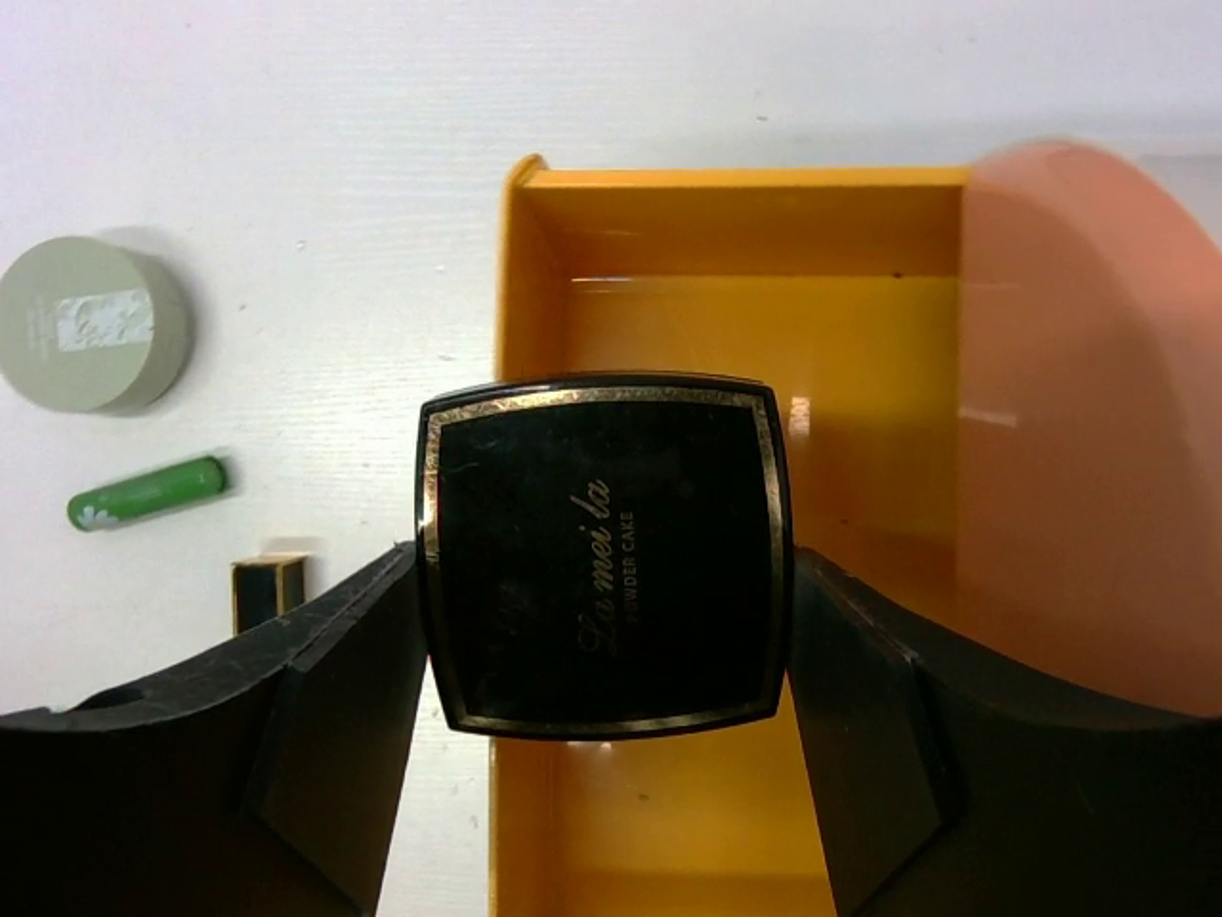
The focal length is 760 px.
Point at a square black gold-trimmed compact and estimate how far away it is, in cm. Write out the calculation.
Position in the image: (604, 533)
Endpoints: (421, 556), (791, 556)
Size in pixels = 791 - 421 = 370 px
Actual size ≈ 6.5 cm
Depth = focal length * actual size / size in pixels = 760 * 6.5 / 370 = 13.4 cm
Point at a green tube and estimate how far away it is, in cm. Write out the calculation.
Position in the image: (167, 488)
Endpoints: (68, 518), (224, 471)
Size in pixels = sqrt((224 - 68)^2 + (518 - 471)^2) = 163 px
Actual size ≈ 7.2 cm
Depth = focal length * actual size / size in pixels = 760 * 7.2 / 163 = 33.6 cm
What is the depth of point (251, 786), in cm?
7.5
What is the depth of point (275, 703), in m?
0.081
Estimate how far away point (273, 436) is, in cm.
33.9
